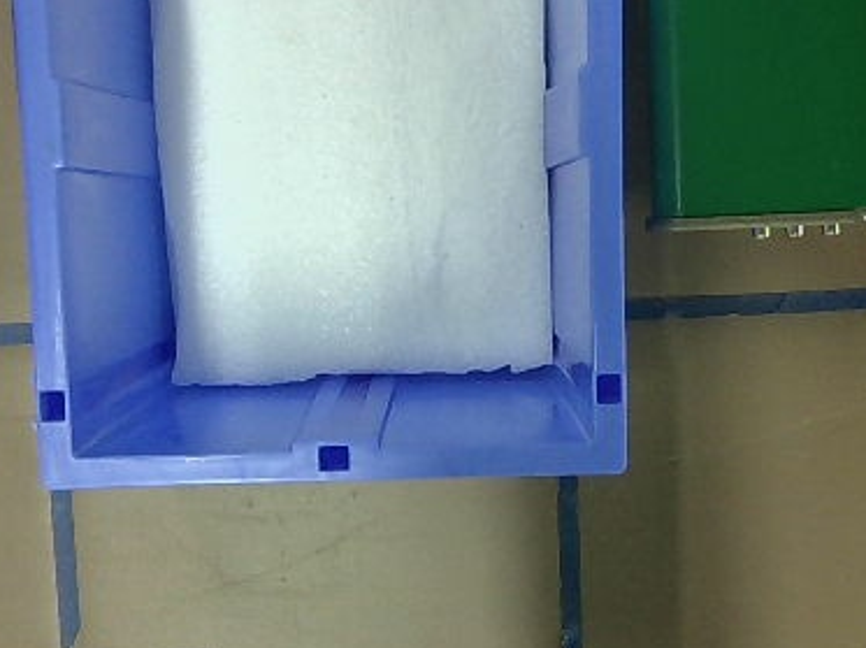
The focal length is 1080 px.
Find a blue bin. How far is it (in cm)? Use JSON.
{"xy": [117, 428], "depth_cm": 40.3}
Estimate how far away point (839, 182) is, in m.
0.432
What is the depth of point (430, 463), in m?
0.370
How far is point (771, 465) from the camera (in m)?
0.517
